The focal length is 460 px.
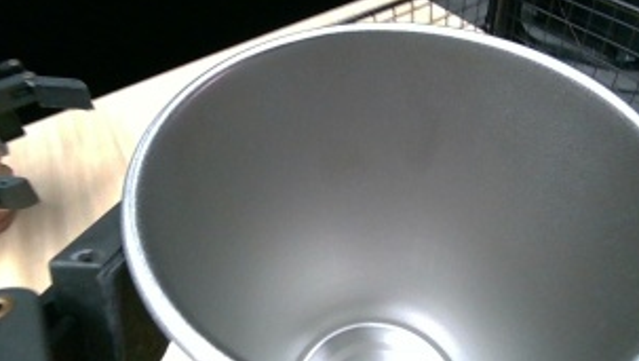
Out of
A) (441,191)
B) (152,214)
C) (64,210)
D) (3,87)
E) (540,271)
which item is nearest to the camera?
(152,214)

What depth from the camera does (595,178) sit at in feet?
0.272

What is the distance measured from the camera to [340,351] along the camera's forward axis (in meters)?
0.126

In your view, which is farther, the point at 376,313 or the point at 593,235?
the point at 376,313

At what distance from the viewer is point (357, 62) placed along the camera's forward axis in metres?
0.099

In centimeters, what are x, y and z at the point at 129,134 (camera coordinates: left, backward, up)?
(18.8, -46.2, 4.7)

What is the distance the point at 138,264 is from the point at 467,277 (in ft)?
0.269

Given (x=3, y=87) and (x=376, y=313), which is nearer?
(x=376, y=313)

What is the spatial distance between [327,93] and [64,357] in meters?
0.067

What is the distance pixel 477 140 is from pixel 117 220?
7.5cm

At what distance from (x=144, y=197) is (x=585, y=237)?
0.259 ft

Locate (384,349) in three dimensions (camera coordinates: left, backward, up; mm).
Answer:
(-18, -125, -45)

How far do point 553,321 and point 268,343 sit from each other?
6.2 centimetres

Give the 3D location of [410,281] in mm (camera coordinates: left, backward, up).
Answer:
(-25, -128, -28)

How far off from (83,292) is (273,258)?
49 millimetres

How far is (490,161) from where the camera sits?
101 mm

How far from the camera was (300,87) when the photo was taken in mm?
98

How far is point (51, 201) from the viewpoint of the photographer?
1.352ft

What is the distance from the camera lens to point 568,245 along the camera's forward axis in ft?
0.289

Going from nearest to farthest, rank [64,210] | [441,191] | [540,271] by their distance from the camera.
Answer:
[540,271] < [441,191] < [64,210]

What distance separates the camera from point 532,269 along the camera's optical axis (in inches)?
3.78

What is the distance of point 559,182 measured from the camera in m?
0.090

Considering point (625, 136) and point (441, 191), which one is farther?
point (441, 191)
